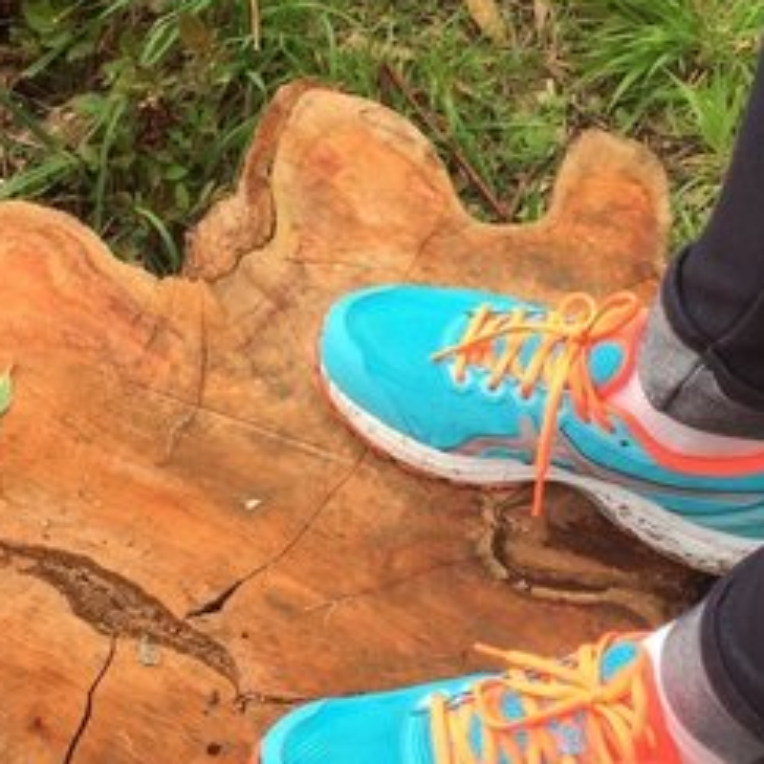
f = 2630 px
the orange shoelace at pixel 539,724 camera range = 1132 mm.
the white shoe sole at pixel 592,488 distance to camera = 1258 mm.
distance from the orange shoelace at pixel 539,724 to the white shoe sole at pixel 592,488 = 162 mm.
